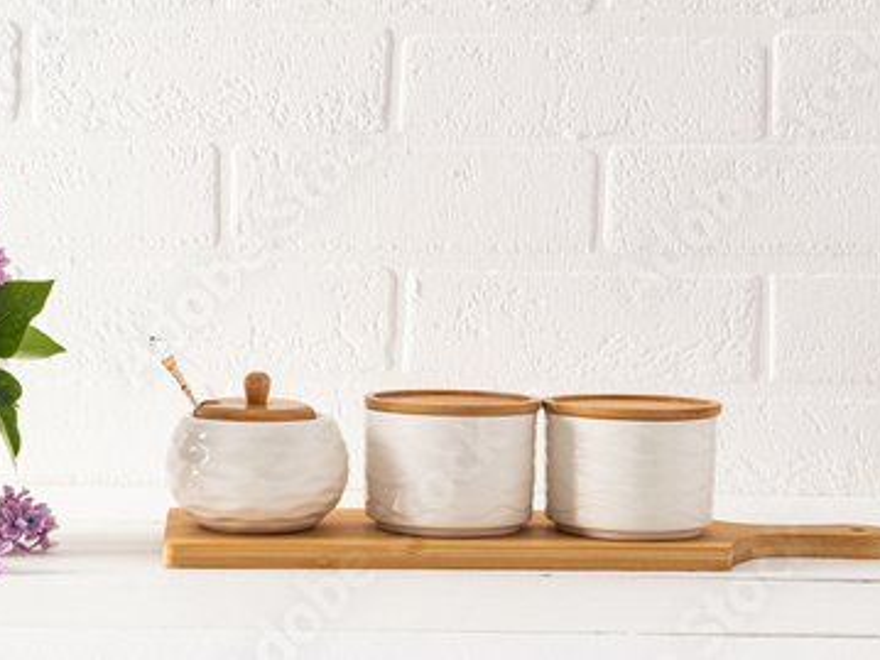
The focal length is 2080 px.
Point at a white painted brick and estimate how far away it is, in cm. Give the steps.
Position in the image: (204, 344)
Opposite edges: (23, 403), (390, 295)
Apparent size = sqrt((390 - 23)^2 + (403 - 295)^2) = 383 px
True size ≈ 26.4 cm
Depth = focal length * true size / apparent size = 2080 * 26.4 / 383 = 143.4 cm
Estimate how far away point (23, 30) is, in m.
1.436
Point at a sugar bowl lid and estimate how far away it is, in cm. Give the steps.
Position in the image: (633, 408)
Opposite edges: (545, 406), (721, 408)
Apparent size = sqrt((721 - 545)^2 + (408 - 406)^2) = 176 px
True size ≈ 9.9 cm
Depth = focal length * true size / apparent size = 2080 * 9.9 / 176 = 117.0 cm
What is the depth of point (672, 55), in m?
1.425
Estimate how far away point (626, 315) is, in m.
1.424
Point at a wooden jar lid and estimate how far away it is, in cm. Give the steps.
Position in the image: (452, 403)
Opposite edges: (366, 401), (538, 403)
Apparent size = sqrt((538 - 366)^2 + (403 - 401)^2) = 172 px
True size ≈ 9.7 cm
Depth = focal length * true size / apparent size = 2080 * 9.7 / 172 = 117.3 cm
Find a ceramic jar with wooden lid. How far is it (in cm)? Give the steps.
Position in the image: (258, 462)
Opposite edges: (167, 460), (346, 467)
Apparent size = sqrt((346 - 167)^2 + (467 - 460)^2) = 179 px
True size ≈ 10.0 cm
Depth = focal length * true size / apparent size = 2080 * 10.0 / 179 = 116.2 cm
